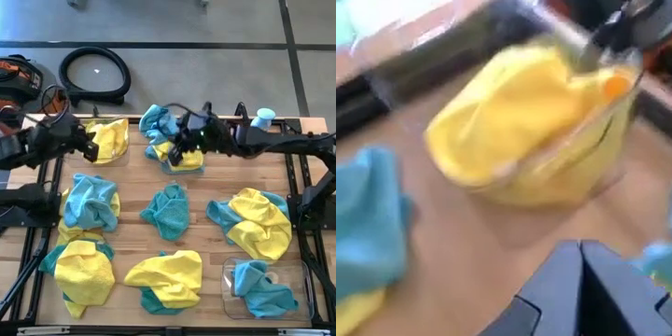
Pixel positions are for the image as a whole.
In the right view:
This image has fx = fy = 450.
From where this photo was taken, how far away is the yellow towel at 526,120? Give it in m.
0.400 m
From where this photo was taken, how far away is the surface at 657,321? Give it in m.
0.064 m
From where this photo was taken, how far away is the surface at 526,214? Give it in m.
0.398 m
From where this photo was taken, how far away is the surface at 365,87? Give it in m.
0.549 m
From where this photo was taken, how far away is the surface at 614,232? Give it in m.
0.369 m
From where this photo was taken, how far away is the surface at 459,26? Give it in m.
0.575 m
